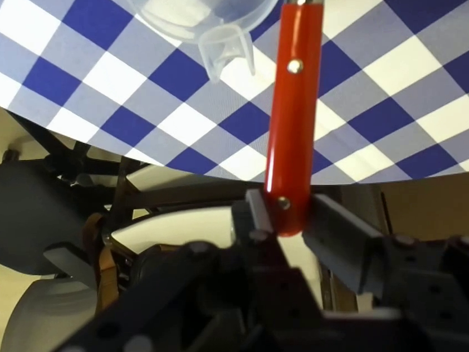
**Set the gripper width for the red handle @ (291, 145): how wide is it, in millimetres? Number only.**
17

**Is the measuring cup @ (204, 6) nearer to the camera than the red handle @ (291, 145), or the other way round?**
red handle

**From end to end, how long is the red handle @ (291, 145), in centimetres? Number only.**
8.7

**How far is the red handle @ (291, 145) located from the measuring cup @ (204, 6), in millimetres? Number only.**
189

